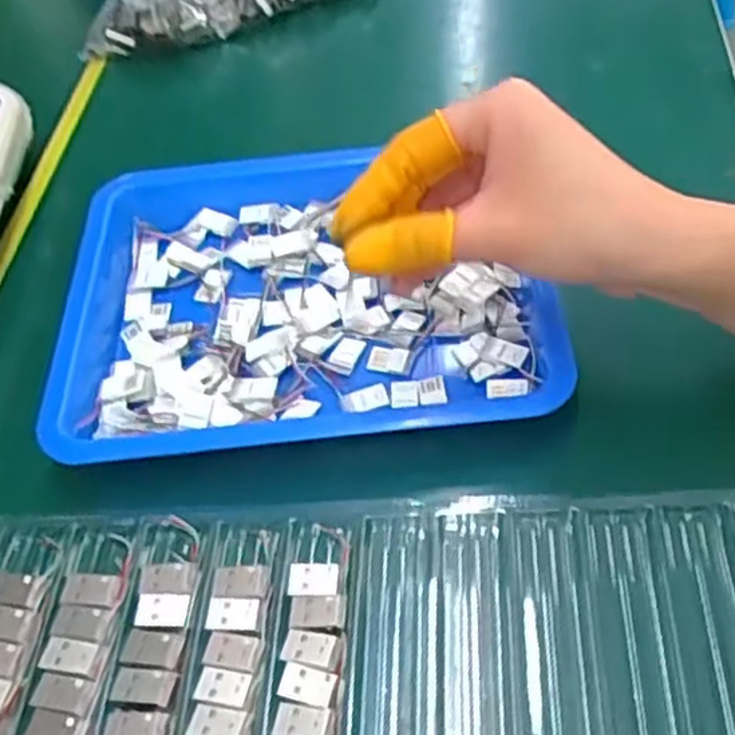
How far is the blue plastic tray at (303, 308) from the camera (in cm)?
39.0
